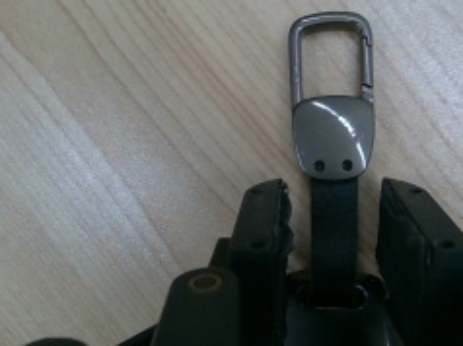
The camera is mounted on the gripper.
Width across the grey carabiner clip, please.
~2.0 cm.
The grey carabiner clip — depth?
~8.7 cm.
